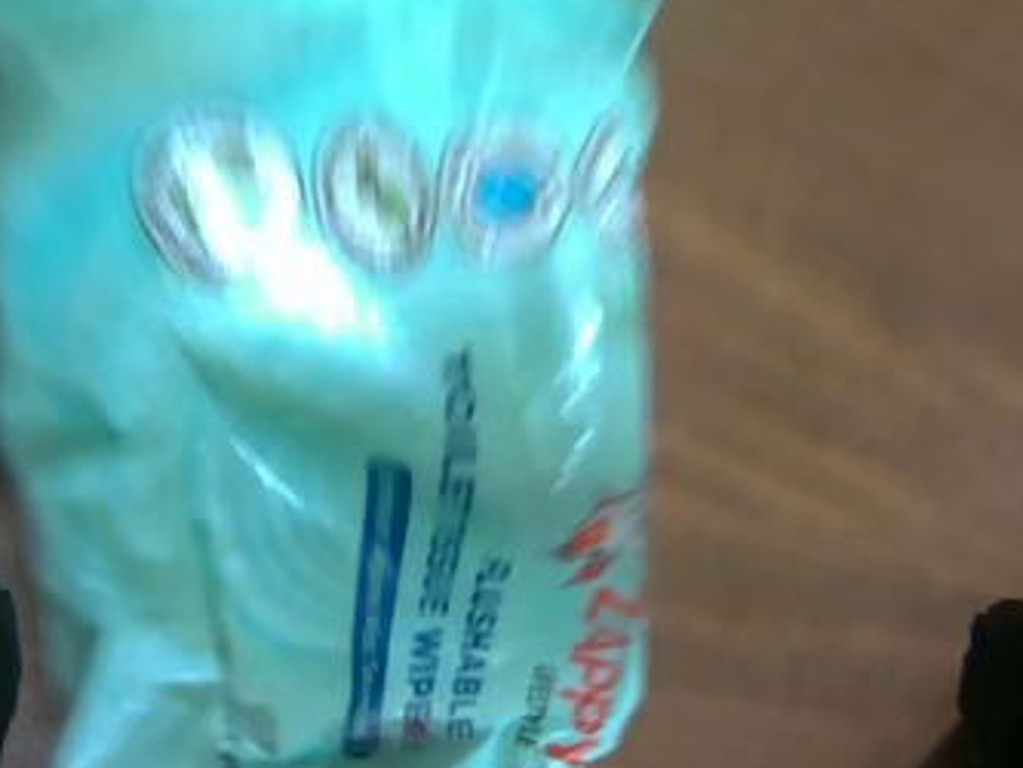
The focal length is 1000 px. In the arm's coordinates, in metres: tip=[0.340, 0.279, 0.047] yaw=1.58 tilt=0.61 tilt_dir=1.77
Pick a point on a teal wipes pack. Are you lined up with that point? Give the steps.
Teal wipes pack: pixel (314, 348)
Going straight down, the gripper lands at: (269, 430)
Gap right in the picture: about -0.005 m (measured in the arm's xy plane; from this camera angle, the point appears right of the landing spot)
Gap up in the picture: about 0.023 m
Picture right, in the arm's axes = (cos(yaw), sin(yaw)) = (cos(1.58), sin(1.58)) = (-0.009, 1.000)
Picture up, in the arm's axes = (-sin(yaw), cos(yaw)) = (-1.000, -0.009)
Move = gap right * picture right + gap up * picture up = -0.005 * (-0.009, 1.000) + 0.023 * (-1.000, -0.009) = (-0.023, -0.005) m
Target = tip + move = (0.340, 0.279) + (-0.023, -0.005) = (0.317, 0.274) m
Distance to move = sqrt((-0.023)^2 + (-0.005)^2) = 0.024 m
Lined up (within 0.02 m)? 0.024 >= 0.02, so no
